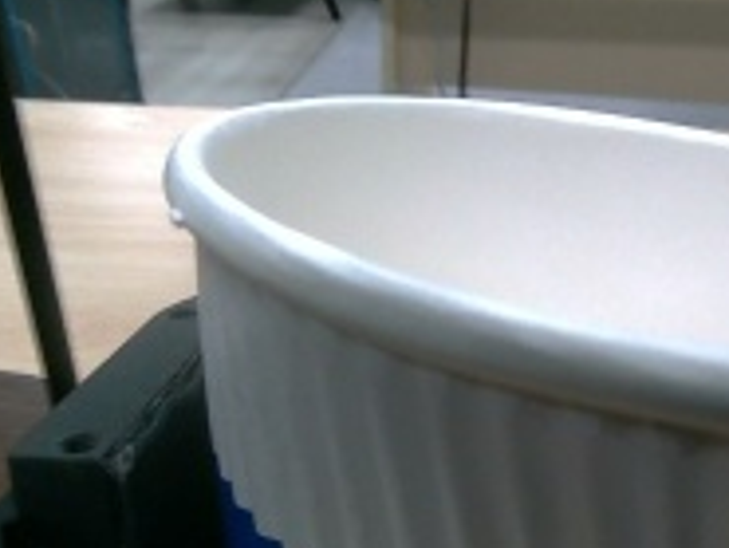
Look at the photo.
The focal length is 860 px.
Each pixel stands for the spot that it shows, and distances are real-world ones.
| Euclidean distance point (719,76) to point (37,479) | 150 cm |
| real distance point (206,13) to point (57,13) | 163 cm |
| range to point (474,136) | 12 cm |
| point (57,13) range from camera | 176 cm |
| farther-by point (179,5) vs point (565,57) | 202 cm |
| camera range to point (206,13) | 332 cm |
